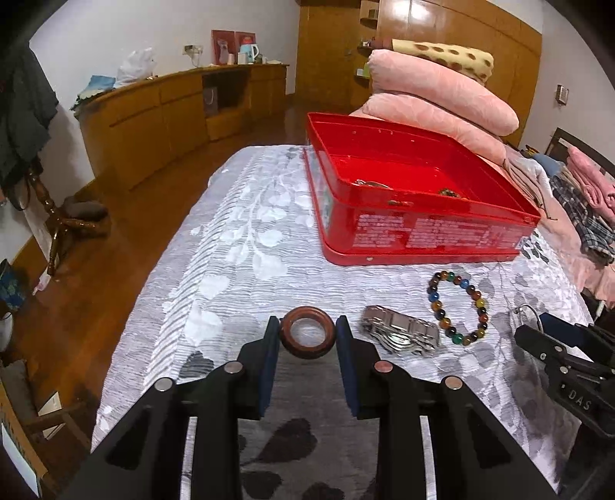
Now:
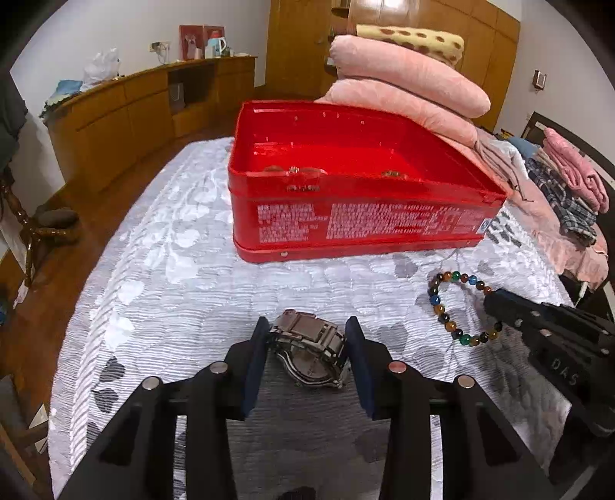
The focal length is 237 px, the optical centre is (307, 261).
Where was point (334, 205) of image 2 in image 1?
[419, 219]
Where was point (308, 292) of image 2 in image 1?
[390, 294]
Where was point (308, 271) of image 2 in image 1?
[387, 275]
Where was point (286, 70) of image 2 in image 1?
[317, 80]
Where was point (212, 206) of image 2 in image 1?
[288, 210]
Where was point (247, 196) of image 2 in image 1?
[349, 204]
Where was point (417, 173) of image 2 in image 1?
[463, 192]
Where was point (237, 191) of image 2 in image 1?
[341, 198]
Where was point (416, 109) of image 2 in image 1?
[449, 126]
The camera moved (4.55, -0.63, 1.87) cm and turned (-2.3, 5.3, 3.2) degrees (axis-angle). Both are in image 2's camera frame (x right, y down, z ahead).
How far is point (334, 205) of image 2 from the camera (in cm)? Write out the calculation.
In image 1: (419, 219)
Lens distortion: too large to triangulate
Depth ≈ 13.6 cm
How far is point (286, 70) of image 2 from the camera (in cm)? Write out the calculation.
In image 1: (317, 80)
Lens distortion: too large to triangulate
Depth ≈ 274.7 cm
